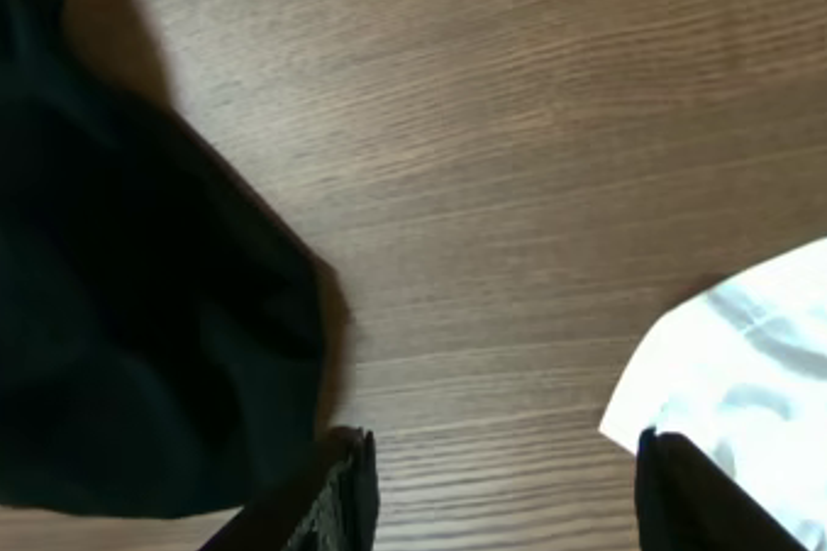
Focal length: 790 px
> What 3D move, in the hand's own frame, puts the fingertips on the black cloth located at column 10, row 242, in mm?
left 225 mm, down 104 mm, forward 237 mm
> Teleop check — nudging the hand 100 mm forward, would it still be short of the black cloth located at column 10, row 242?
yes
